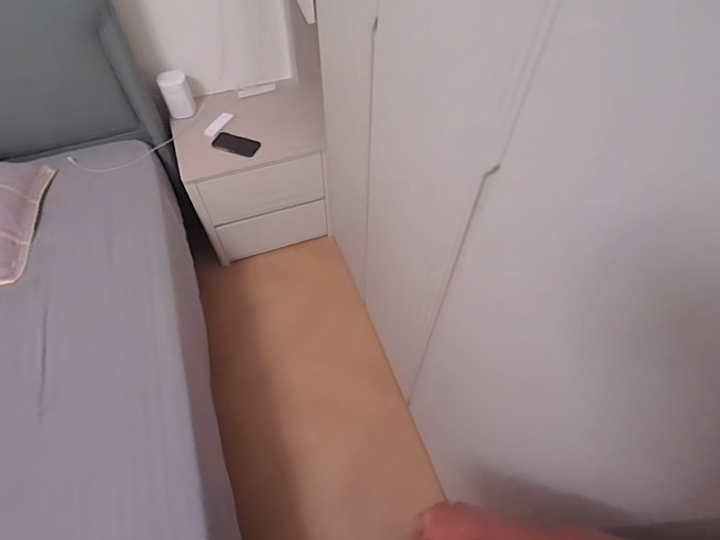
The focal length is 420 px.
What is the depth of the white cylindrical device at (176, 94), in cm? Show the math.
Endpoints: (168, 70), (186, 118)
Actual size ≈ 19.1 cm
Apparent size = √((186 − 168)² + (118 − 70)²) = 51 px
Depth = focal length × actual size ÷ apparent size = 420 × 19.1 ÷ 51 = 157.3 cm
